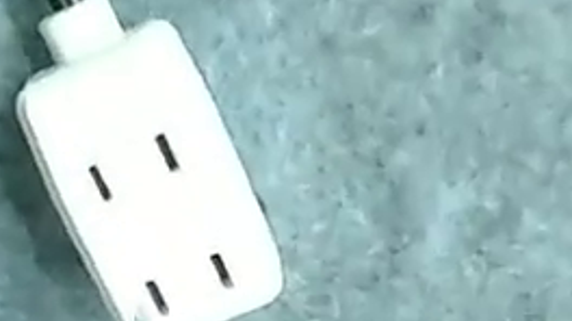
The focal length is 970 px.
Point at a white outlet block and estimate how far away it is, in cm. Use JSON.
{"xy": [150, 194], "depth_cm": 15.7}
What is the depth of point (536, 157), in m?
0.17
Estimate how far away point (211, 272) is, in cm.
16.2
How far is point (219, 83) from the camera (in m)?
0.17
